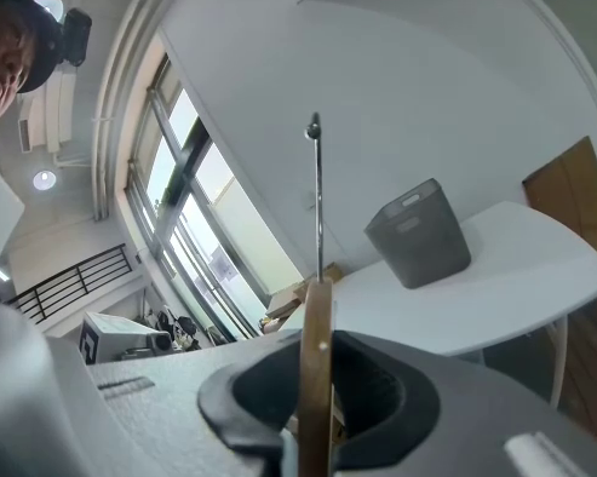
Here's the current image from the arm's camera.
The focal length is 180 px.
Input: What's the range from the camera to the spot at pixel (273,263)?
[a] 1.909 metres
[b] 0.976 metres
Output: [a] 1.909 metres
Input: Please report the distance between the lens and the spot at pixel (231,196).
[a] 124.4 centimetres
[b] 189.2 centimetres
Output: [b] 189.2 centimetres
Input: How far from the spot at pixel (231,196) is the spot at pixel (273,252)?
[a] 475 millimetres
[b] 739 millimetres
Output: [b] 739 millimetres
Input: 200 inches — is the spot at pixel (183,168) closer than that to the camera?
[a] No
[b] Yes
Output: [b] Yes
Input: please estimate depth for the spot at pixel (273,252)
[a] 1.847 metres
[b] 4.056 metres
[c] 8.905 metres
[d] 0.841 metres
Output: [a] 1.847 metres
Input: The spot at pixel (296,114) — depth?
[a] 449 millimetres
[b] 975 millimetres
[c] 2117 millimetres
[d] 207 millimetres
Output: [b] 975 millimetres
